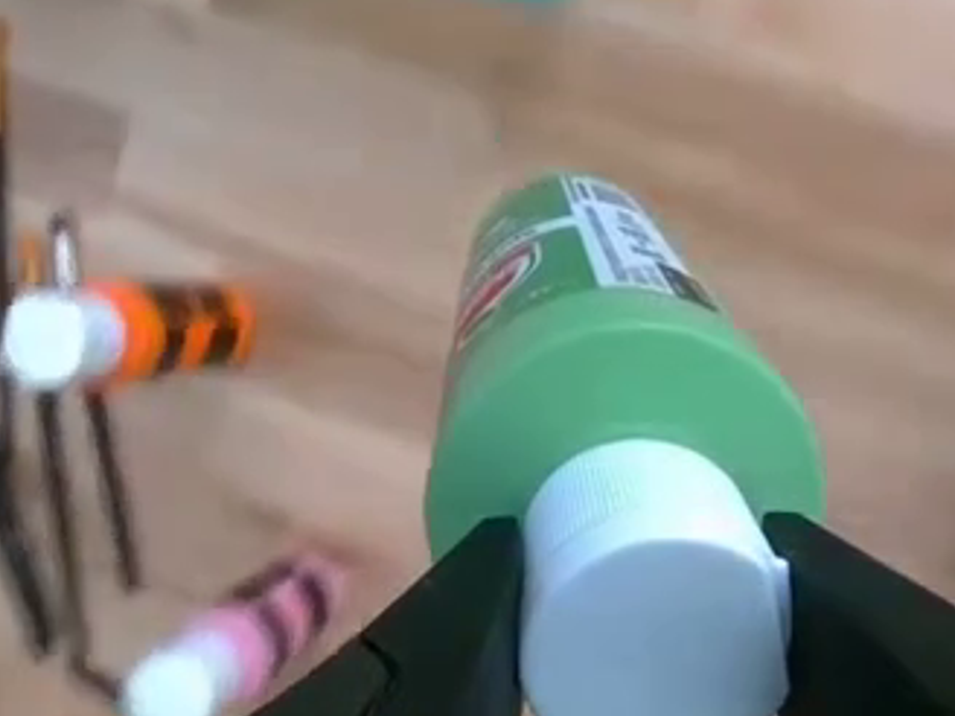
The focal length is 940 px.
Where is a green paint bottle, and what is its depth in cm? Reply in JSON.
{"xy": [627, 440], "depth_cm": 10.3}
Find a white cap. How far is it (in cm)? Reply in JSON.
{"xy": [653, 603], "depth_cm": 8.5}
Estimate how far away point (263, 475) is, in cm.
36.4
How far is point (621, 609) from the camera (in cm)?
8.5
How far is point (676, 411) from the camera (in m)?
0.104
